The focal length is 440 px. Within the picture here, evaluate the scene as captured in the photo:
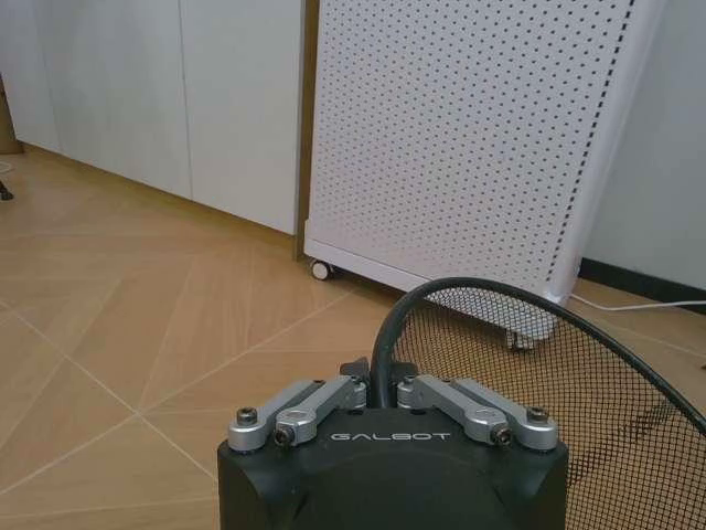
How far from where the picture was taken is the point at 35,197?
141.6 cm

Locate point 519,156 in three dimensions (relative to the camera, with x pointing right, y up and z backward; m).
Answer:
(0.267, 0.185, -0.692)

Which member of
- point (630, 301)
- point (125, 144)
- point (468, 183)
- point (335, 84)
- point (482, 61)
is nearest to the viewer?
point (482, 61)

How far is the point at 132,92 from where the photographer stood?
1262 millimetres

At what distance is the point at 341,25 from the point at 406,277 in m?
0.491

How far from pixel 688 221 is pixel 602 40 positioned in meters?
0.650

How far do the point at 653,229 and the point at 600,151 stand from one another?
22.22 inches

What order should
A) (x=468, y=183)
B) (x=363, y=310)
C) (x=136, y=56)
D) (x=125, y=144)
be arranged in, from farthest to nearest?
(x=125, y=144) → (x=136, y=56) → (x=363, y=310) → (x=468, y=183)

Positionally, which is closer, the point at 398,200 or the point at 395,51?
the point at 395,51

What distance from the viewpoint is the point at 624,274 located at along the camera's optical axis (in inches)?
43.85

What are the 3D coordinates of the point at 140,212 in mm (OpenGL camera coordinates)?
(-662, 186, -1354)

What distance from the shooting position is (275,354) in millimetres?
763

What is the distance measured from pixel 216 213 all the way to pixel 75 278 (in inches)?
20.49

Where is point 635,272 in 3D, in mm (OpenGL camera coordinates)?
(725, 0, -1100)

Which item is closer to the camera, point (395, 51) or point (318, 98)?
point (395, 51)

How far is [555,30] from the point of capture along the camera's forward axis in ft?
2.010

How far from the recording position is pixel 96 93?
1.369 metres

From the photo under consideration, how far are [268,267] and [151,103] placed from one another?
61.3 cm

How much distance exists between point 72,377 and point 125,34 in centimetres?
100.7

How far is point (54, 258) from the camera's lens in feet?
3.355

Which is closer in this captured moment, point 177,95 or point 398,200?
point 398,200

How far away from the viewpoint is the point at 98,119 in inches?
55.45

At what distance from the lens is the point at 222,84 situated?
105.4cm
